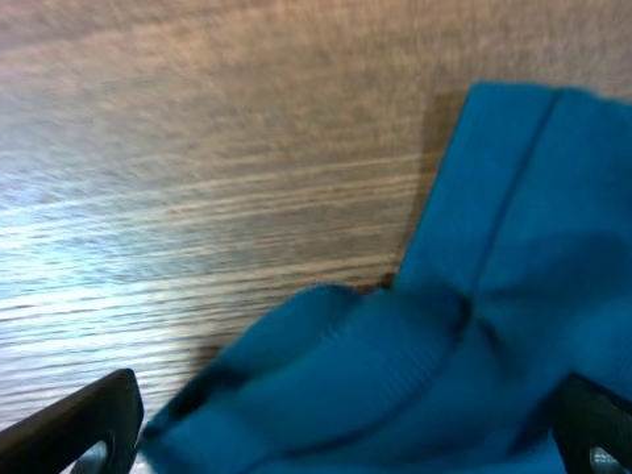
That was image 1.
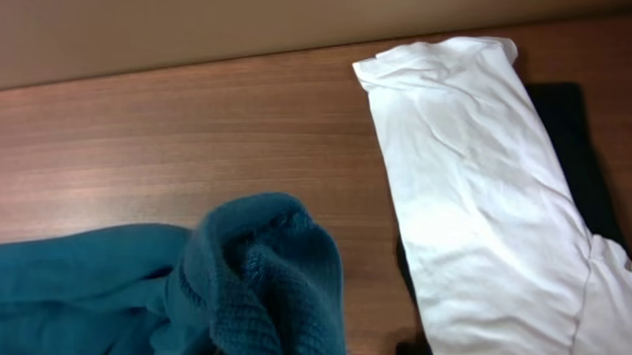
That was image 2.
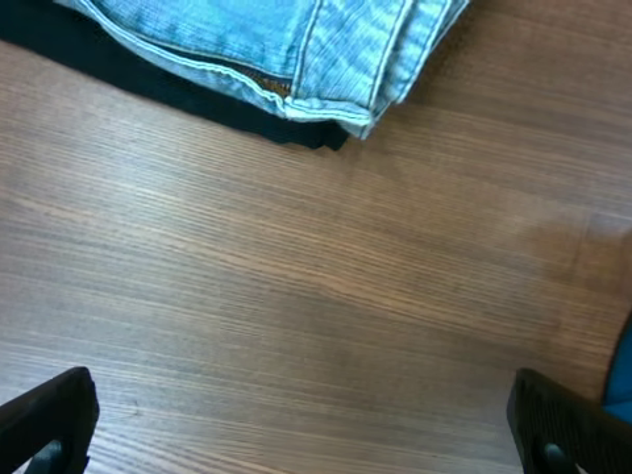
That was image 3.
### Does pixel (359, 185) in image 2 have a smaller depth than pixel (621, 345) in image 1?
no

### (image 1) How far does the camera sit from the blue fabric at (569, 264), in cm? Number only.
10.0

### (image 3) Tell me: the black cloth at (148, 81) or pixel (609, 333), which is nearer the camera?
black cloth at (148, 81)

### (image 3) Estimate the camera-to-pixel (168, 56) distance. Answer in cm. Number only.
18.9

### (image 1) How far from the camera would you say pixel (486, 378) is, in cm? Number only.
9.9

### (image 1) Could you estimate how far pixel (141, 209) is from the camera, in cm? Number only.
11.6

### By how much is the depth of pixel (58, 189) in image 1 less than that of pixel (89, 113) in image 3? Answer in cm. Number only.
14.1

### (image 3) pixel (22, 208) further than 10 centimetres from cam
yes

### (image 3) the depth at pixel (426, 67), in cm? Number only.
27.5

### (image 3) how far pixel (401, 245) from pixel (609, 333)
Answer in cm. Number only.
15.8

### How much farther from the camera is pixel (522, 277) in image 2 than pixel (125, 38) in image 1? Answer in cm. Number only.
28.2

